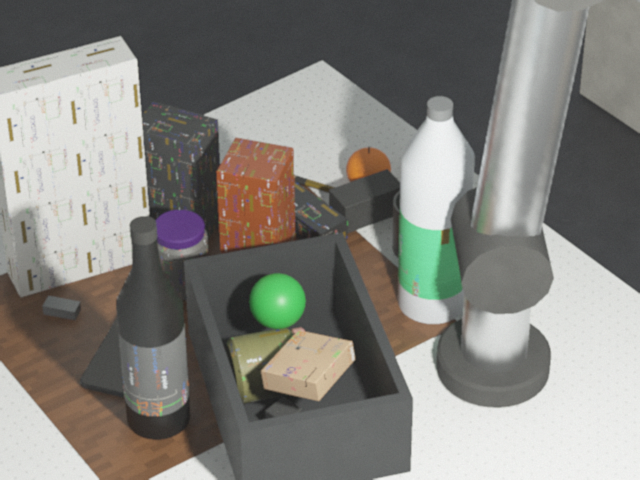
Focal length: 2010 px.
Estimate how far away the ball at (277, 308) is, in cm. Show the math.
Physical span: about 6.4 cm
Endpoints: (277, 274), (277, 328)
Span in the image = 328 - 274 = 54 px
Distance from the camera = focal length * physical span / span in the image = 2010 * 6.4 / 54 = 238.2 cm
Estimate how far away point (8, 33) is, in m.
4.087
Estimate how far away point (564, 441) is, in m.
2.373
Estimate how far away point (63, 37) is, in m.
4.075
